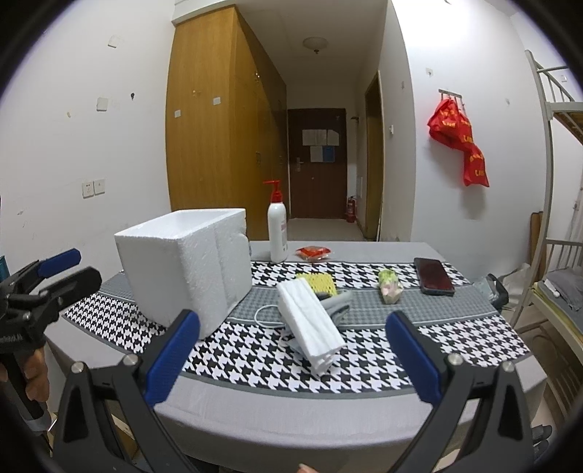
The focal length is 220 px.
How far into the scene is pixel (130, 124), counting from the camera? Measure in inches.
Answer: 41.5in
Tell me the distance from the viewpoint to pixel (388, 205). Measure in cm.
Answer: 189.9cm
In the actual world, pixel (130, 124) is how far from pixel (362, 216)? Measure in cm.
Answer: 308.8cm
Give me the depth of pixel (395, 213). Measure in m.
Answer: 1.699m
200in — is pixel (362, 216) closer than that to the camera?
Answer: yes
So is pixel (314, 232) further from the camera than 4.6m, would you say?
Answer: no
